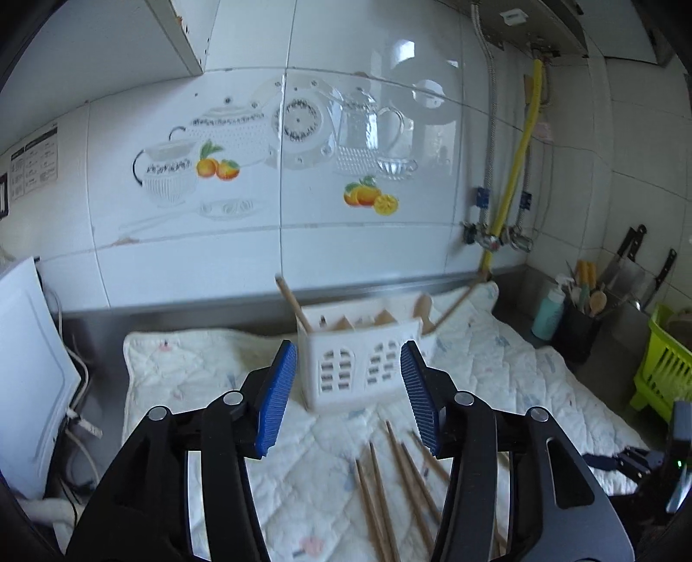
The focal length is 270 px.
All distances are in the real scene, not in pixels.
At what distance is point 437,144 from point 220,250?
412 millimetres

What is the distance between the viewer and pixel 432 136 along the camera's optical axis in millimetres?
413

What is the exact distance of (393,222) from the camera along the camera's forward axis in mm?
457

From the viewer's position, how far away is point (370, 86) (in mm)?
343

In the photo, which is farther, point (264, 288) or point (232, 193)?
point (264, 288)

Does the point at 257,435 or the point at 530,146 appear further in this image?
the point at 530,146

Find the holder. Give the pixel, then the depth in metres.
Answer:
(363, 368), 0.323 metres

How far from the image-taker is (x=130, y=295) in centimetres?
33.7

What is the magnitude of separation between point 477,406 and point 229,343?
40.5cm

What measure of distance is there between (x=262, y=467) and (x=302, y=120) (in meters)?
0.468

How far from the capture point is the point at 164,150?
11.03 inches

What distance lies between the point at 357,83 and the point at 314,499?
0.565m

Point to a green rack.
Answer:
[666, 368]

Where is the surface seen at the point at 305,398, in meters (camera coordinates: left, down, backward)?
(0.062, 0.169, -0.349)

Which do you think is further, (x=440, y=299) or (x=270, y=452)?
(x=440, y=299)

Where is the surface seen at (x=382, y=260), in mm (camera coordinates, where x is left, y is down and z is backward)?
(-60, -35, -480)

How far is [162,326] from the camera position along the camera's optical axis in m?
0.357

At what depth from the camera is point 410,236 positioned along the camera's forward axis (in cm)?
48.1

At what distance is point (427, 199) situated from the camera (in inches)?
18.18
